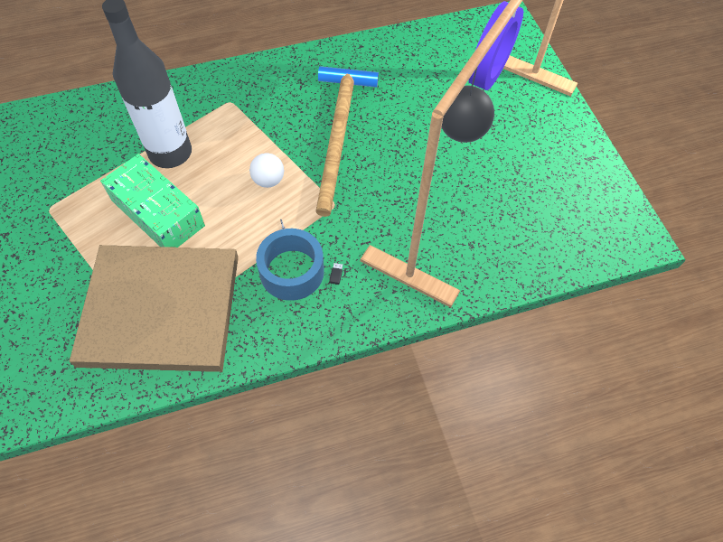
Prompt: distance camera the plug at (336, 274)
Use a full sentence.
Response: The distance from the camera to the plug at (336, 274) comes out to 98.8 cm.

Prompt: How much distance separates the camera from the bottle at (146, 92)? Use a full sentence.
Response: The bottle at (146, 92) is at a depth of 93.6 cm.

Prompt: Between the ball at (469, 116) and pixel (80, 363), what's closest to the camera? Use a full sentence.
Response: Between pixel (80, 363) and the ball at (469, 116), the nearer to the camera turns out to be the ball at (469, 116).

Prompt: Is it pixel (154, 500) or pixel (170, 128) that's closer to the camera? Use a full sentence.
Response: The nearer to the camera, of pixel (154, 500) and pixel (170, 128), is pixel (170, 128).

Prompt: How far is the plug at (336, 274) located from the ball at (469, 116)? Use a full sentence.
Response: The vector from the plug at (336, 274) to the ball at (469, 116) has a length of 33.6 cm.

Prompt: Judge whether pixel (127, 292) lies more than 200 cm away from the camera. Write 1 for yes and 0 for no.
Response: 0

